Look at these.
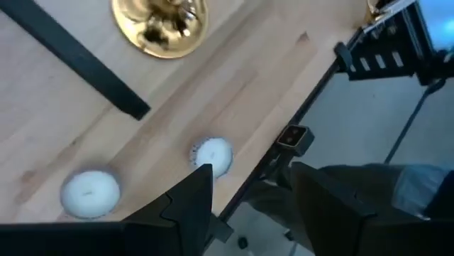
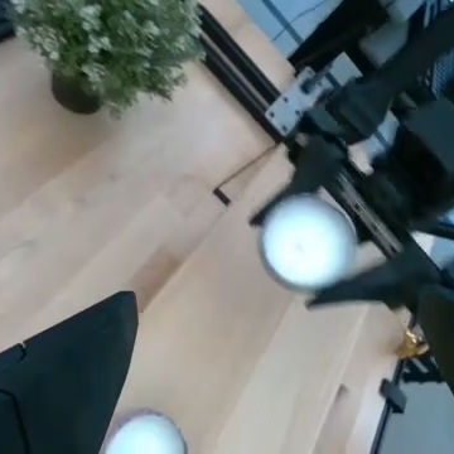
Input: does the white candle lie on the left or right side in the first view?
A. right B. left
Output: B
